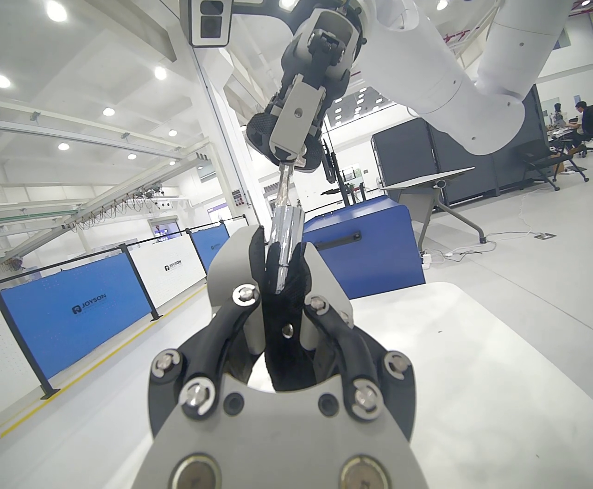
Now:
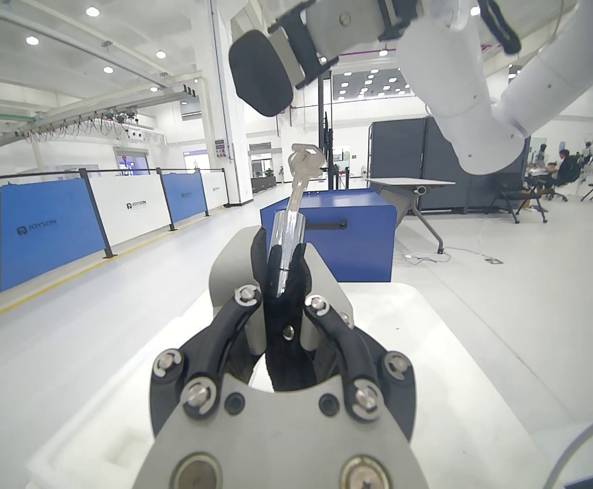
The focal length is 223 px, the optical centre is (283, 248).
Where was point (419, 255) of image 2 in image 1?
[460, 250]
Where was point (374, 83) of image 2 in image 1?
[366, 100]
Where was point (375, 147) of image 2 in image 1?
[382, 156]
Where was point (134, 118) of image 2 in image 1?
[160, 191]
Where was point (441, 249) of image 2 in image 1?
[483, 238]
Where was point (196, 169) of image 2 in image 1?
[221, 221]
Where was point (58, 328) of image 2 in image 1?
[117, 395]
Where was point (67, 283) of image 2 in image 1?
[122, 350]
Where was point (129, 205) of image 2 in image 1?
[166, 267]
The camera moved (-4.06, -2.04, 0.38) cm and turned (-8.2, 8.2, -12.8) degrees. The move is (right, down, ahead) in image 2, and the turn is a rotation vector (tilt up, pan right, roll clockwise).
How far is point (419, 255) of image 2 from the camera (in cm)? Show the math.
In image 1: (460, 250)
Lens distortion: too large to triangulate
Depth by eye ~ 235.9 cm
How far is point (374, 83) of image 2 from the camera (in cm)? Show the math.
In image 1: (366, 100)
Lens distortion: too large to triangulate
Depth by eye ~ 627.6 cm
